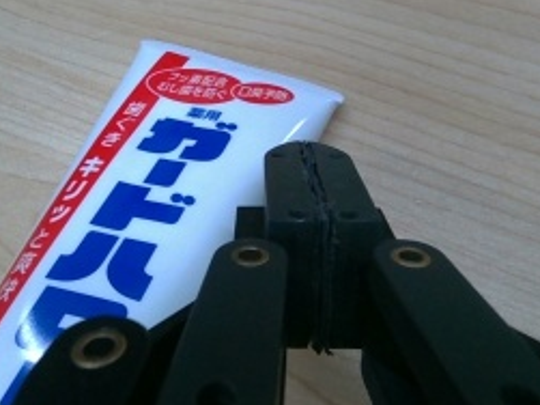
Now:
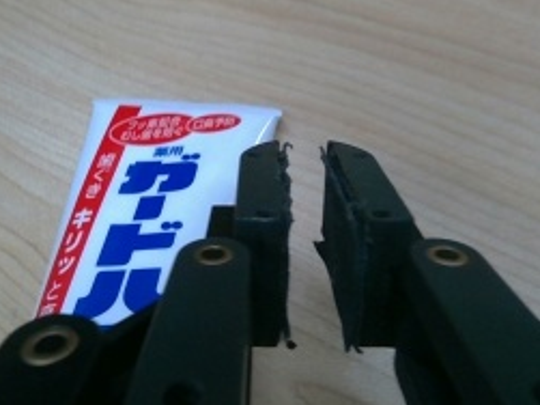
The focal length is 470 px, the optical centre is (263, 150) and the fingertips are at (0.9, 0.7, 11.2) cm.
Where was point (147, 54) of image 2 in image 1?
[90, 7]
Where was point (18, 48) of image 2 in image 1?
out of view
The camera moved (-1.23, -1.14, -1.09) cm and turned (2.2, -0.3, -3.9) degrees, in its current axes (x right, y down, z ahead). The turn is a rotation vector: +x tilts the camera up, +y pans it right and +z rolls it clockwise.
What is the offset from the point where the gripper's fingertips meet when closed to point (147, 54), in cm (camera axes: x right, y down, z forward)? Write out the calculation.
In image 1: (90, 7)
Lens distortion: small
With the camera's turn undone = (90, 7) rotated by (-2.2, 0.3, 3.9) degrees = (104, 16)
Parallax in x = 104 - 147 = -43 px
Pixels from centre = 104 - 263 = -159 px
Depth = (focal length * move right - pixels from centre * move ahead) / parallax = (470 * (-1.23) - (-159) * (-1.09)) / (-43) = (-578.1 - 173.31) / (-43) = -751.41 / (-43) = 17.5 cm
Right of the camera = (x - centre x) * depth / focal length = (147 - 263) * 17.5 / 470 = -4.3 cm
Down from the camera = (y - centre y) * depth / focal length = (54 - 150) * 17.5 / 470 = -3.6 cm
Offset = (right, down, depth) - fingertips = (-4.3, -3.6, 17.5) - (0.9, 0.7, 11.2) = (-5.2, -4.3, 6.3) cm
If I closed now, would that point be between the fingertips? no
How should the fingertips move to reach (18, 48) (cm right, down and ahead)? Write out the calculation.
In image 1: out of view, so can't triangulate
Depth: about 17.9 cm
Right of the camera = (x - centre x) * depth / focal length = (18 - 263) * 17.9 / 470 = -9.3 cm
Down from the camera = (y - centre y) * depth / focal length = (48 - 150) * 17.9 / 470 = -3.9 cm
Offset = (right, down, depth) - fingertips = (-9.3, -3.9, 17.9) - (0.9, 0.7, 11.2) = (-10.2, -4.6, 6.7) cm
If I closed now, would that point be between the fingertips? no
